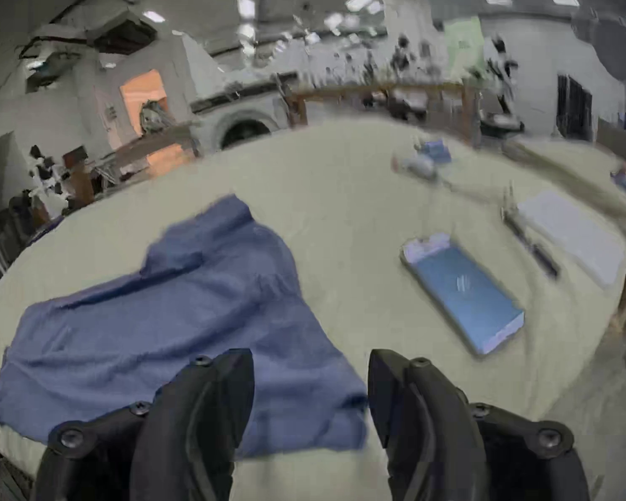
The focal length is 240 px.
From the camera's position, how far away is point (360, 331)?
21.8cm

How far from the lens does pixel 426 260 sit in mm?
263

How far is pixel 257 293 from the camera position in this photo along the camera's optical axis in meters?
0.257

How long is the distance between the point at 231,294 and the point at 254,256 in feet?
0.208

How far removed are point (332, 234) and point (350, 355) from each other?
0.602ft

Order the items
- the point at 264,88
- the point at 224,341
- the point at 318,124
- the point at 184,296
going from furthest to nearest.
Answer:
the point at 264,88 → the point at 318,124 → the point at 184,296 → the point at 224,341

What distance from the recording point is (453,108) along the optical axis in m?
3.149

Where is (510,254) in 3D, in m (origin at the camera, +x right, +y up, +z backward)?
(0.253, -0.006, -0.238)

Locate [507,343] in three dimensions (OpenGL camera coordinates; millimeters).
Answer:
(185, -89, -166)

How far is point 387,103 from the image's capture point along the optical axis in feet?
12.241

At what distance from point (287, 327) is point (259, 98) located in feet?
4.908

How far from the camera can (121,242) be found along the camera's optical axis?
17.78 inches

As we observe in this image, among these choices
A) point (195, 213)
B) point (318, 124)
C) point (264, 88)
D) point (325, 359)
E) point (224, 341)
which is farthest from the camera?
point (264, 88)

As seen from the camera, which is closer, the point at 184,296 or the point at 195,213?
the point at 184,296

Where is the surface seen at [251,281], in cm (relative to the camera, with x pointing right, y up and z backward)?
(-7.1, -3.7, -26.9)

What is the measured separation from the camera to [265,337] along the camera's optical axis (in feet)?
0.714

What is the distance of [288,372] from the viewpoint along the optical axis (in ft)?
0.607

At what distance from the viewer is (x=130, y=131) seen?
4.572 meters

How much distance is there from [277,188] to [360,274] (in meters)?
0.308

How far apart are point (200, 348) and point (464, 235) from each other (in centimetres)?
35.5

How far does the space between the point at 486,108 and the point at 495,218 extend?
13.673 ft

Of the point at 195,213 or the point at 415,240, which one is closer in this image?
the point at 415,240
